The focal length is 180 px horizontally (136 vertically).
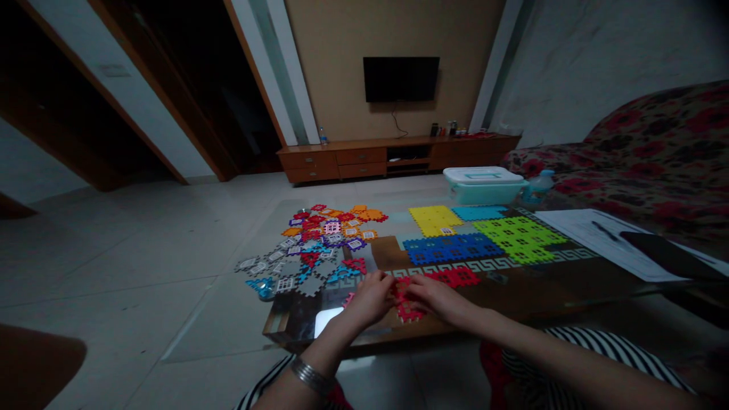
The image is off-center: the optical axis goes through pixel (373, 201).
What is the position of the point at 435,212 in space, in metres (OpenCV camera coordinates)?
(0.224, 0.053, 0.657)

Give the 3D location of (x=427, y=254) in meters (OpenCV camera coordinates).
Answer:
(0.138, 0.182, 0.466)

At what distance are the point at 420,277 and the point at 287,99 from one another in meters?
2.098

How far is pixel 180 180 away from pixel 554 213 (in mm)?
3521

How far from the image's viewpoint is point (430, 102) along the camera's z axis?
1988 mm

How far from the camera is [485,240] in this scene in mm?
511

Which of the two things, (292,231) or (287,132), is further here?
(287,132)

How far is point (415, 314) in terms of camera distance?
33.1cm

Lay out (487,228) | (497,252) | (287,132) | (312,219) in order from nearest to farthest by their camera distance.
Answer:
(497,252)
(487,228)
(312,219)
(287,132)

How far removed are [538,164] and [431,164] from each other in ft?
3.341

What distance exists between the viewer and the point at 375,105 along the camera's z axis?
6.113 feet

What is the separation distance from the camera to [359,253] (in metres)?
0.899

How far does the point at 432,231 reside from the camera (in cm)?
55.6

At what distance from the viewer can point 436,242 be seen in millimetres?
509

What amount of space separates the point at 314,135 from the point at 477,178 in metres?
1.781

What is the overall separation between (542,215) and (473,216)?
24.7cm

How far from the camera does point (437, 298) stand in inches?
11.37

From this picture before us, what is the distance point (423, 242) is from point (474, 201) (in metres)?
0.330

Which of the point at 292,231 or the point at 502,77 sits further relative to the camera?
the point at 502,77

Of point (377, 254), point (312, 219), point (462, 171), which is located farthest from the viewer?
point (377, 254)

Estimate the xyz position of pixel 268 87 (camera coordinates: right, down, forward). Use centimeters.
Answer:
(-90.9, -131.5, 156.1)

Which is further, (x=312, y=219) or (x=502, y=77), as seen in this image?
(x=502, y=77)

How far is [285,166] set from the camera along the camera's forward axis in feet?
5.711
